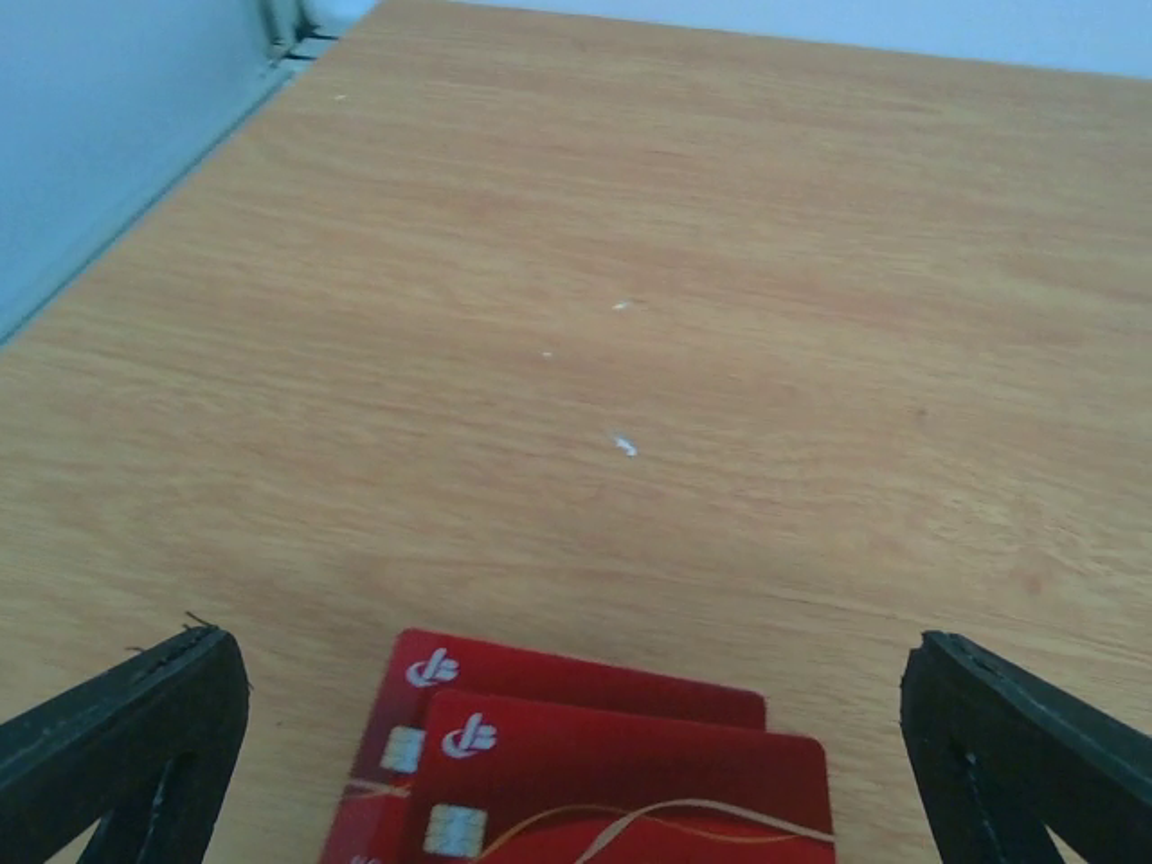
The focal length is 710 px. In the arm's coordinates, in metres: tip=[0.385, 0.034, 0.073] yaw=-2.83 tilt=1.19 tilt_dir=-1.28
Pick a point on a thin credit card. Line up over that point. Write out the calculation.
Thin credit card: at (522, 782)
Where the gripper would land: (563, 798)
Offset right in the picture: about -0.009 m
Offset up in the picture: about 0.003 m
Picture right, in the arm's axes = (cos(yaw), sin(yaw)) = (cos(-2.83), sin(-2.83)) = (-0.952, -0.307)
Picture up, in the arm's axes = (-sin(yaw), cos(yaw)) = (0.307, -0.952)
Move = offset right * picture right + offset up * picture up = -0.009 * (-0.952, -0.307) + 0.003 * (0.307, -0.952) = (0.009, 0.000) m
New position = tip + move = (0.385, 0.034) + (0.009, 0.000) = (0.394, 0.034) m
Length of the move = sqrt(0.009^2 + 0.000^2) = 0.009 m
Lined up before the move (within 0.02 m)? 0.009 < 0.02, so yes
